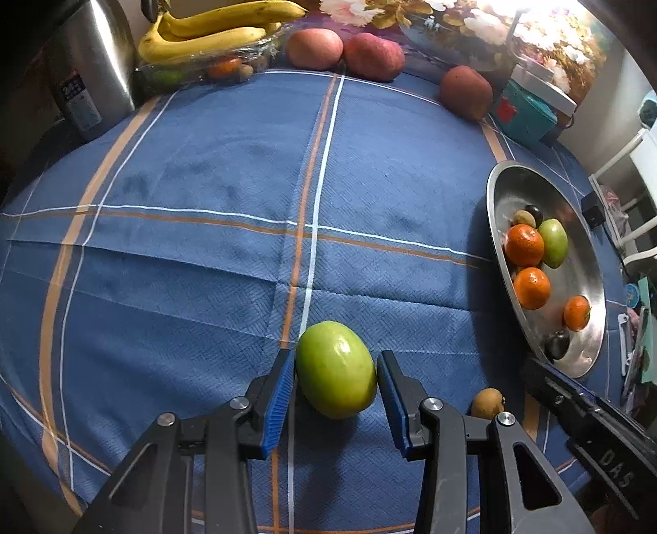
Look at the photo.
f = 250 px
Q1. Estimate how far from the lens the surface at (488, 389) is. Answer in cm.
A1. 14.1 cm

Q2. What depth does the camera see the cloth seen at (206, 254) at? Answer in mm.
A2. 148 mm

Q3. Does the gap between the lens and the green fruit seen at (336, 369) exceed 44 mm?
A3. yep

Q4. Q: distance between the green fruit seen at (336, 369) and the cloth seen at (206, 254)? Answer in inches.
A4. 4.3 in

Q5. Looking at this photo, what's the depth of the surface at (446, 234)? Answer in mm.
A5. 179 mm

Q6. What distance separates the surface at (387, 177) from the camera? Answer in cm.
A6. 18.6 cm

